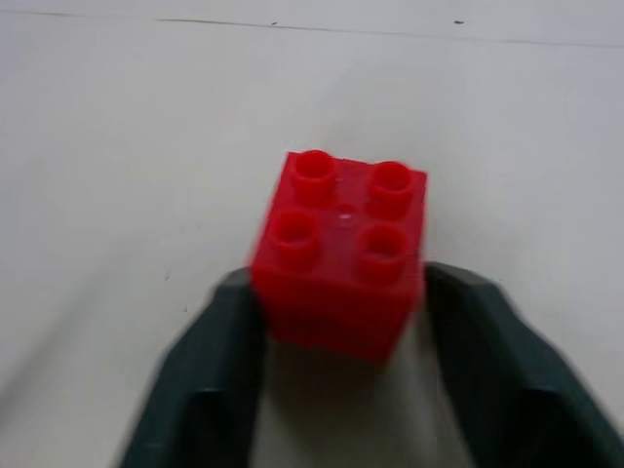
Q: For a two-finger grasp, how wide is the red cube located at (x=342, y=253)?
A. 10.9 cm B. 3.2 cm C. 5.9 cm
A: B.
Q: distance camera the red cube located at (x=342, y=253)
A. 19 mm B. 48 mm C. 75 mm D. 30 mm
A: C.
